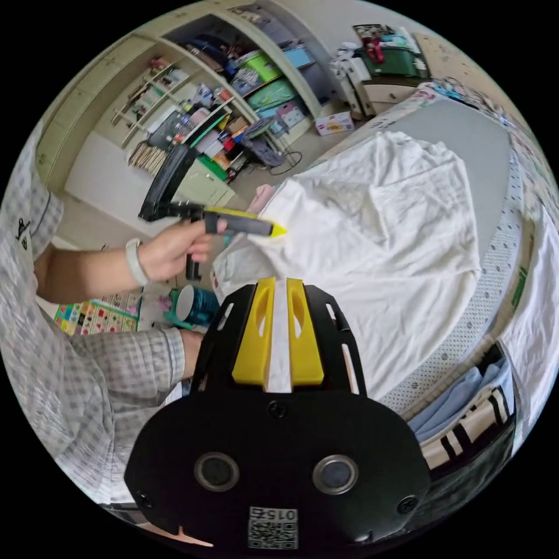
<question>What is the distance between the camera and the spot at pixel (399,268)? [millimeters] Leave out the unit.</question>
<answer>234</answer>
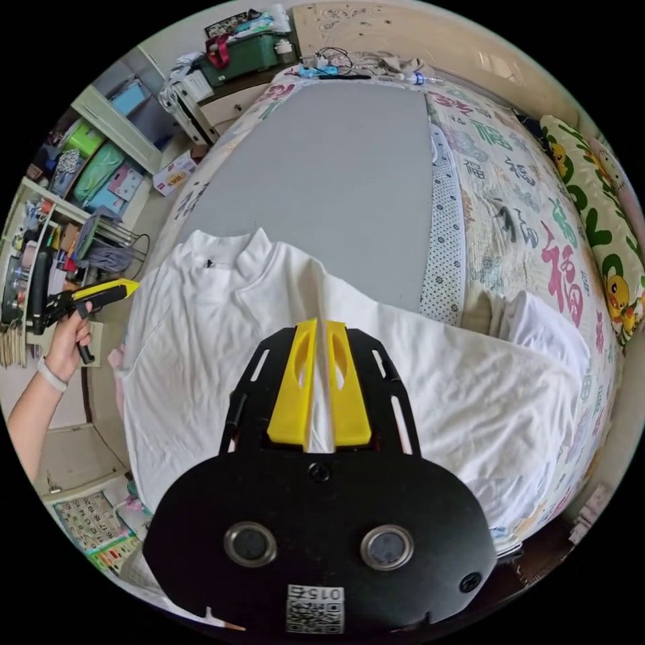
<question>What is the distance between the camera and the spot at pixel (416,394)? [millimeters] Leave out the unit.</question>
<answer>203</answer>
